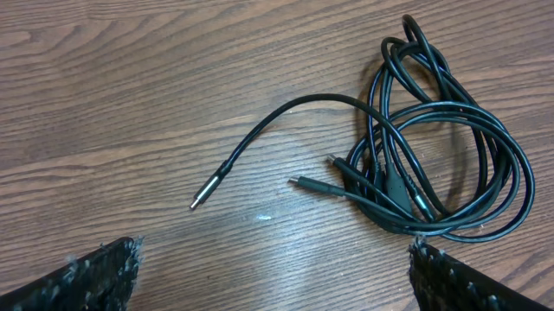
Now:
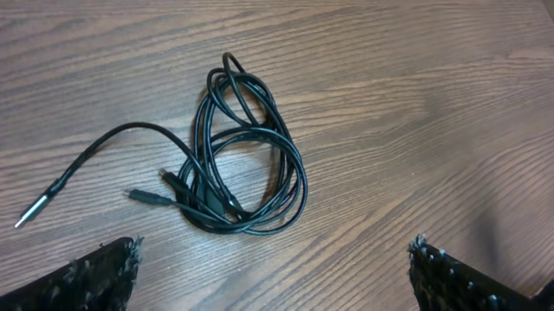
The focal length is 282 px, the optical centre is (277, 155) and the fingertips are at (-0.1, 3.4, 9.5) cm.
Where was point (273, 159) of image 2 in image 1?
[456, 148]
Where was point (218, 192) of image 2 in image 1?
[407, 181]
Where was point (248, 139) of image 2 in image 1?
[433, 119]
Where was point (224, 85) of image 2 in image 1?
[401, 55]
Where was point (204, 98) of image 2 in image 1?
[377, 72]
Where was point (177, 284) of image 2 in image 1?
[352, 296]
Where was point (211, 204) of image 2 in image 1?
[394, 198]
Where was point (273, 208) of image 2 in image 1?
[484, 206]
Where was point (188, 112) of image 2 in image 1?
[350, 92]
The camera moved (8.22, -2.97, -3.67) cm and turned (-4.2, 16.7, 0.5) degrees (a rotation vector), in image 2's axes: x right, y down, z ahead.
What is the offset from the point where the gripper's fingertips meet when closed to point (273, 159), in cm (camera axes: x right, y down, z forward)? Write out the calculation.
Same point in image 1: (456, 148)
Lens distortion: small
Corrected for the turn = (456, 148) rotated by (4.2, -16.7, -0.5) degrees = (357, 128)
Disparity in x = 357 − 273 = 84 px
Pixels from centre = 357 − 277 = 80 px
Depth = (focal length × move right − pixels from centre × move ahead) / disparity = (282 × 8.22 − 80 × (-3.67)) / 84 = (2318.04 − (-293.6)) / 84 = 2611.64 / 84 = 31.1 cm
Right of the camera = (x − centre x) × depth / focal length = (273 − 277) × 31.1 / 282 = -0.4 cm
Down from the camera = (y − centre y) × depth / focal length = (159 − 155) × 31.1 / 282 = 0.4 cm
From the fingertips = (right, down, depth) − fingertips = (-0.4, 0.4, 31.1) − (-0.1, 3.4, 9.5) = (-0.3, -3.0, 21.6) cm
Would the fingertips close on that exact spot? no
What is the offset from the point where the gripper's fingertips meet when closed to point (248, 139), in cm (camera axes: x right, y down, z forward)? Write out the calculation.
Same point in image 1: (433, 119)
Lens distortion: small
Corrected for the turn = (433, 119) rotated by (4.2, -16.7, -0.5) degrees = (339, 102)
Disparity in x = 339 − 248 = 91 px
Pixels from centre = 339 − 277 = 62 px
Depth = (focal length × move right − pixels from centre × move ahead) / disparity = (282 × 8.22 − 62 × (-3.67)) / 91 = (2318.04 − (-227.54)) / 91 = 2545.58 / 91 = 28.0 cm
Right of the camera = (x − centre x) × depth / focal length = (248 − 277) × 28.0 / 282 = -2.9 cm
Down from the camera = (y − centre y) × depth / focal length = (139 − 155) × 28.0 / 282 = -1.6 cm
From the fingertips = (right, down, depth) − fingertips = (-2.9, -1.6, 28.0) − (-0.1, 3.4, 9.5) = (-2.8, -5.0, 18.5) cm
Would the fingertips close on that exact spot? no
